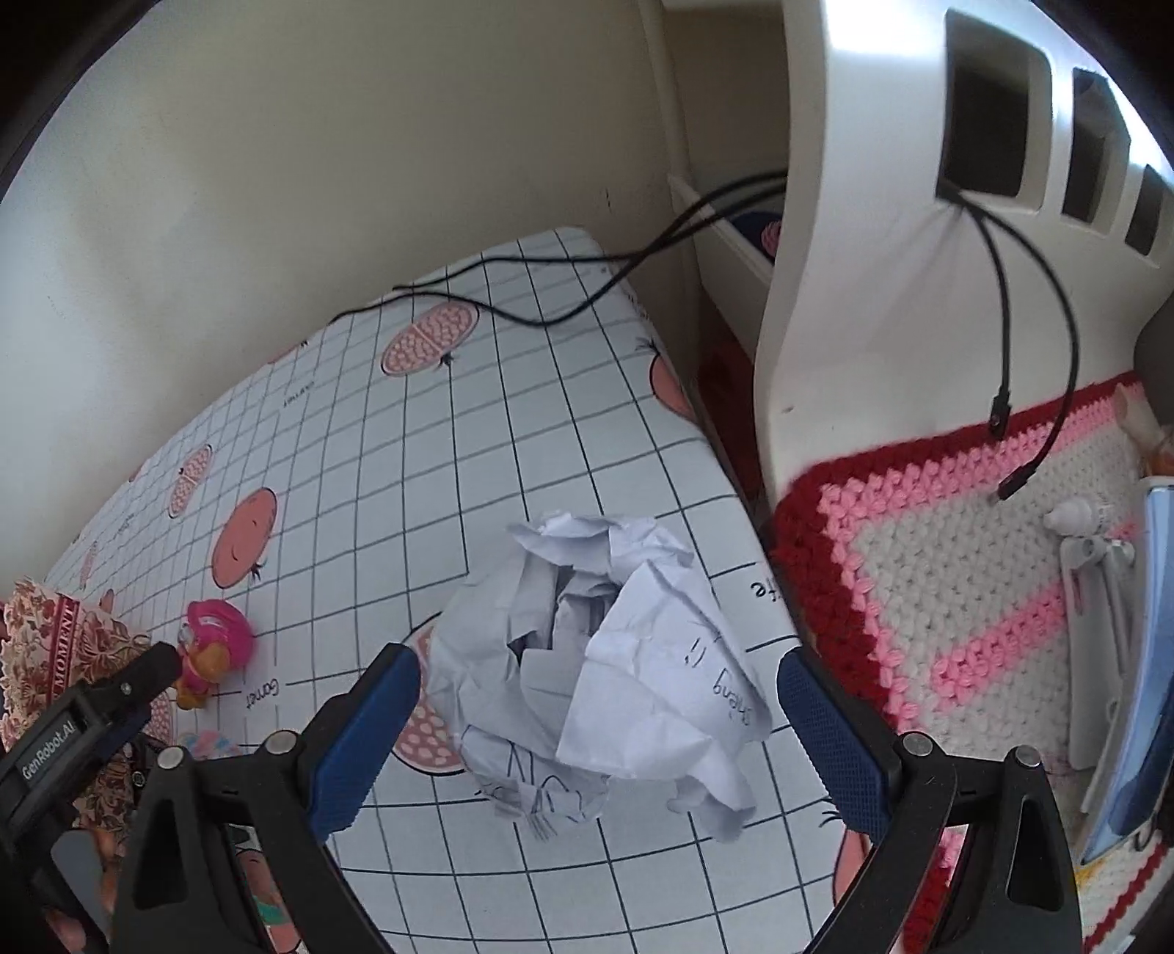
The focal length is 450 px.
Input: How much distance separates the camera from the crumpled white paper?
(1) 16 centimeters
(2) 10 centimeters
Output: (2) 10 centimeters
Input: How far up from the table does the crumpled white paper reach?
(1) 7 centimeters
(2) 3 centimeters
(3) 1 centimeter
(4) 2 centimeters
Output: (1) 7 centimeters
